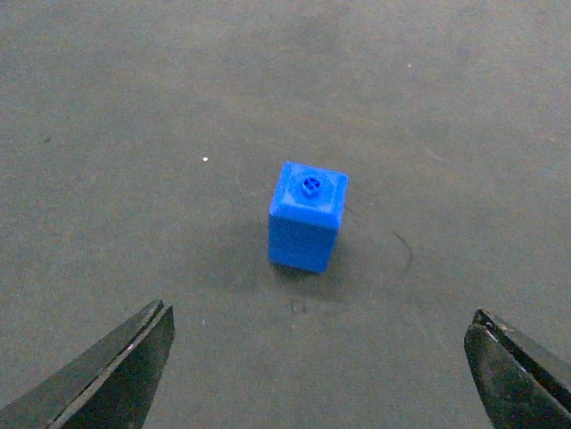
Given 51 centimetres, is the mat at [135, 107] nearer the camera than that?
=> yes
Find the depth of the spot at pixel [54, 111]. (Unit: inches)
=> approx. 14.1 inches
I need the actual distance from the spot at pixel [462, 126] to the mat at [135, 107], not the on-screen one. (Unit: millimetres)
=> approx. 345 millimetres
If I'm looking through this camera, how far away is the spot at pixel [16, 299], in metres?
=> approx. 0.252 metres
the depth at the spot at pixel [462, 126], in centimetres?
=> approx. 38.7 centimetres
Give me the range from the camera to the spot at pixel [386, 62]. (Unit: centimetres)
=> approx. 44.7 centimetres
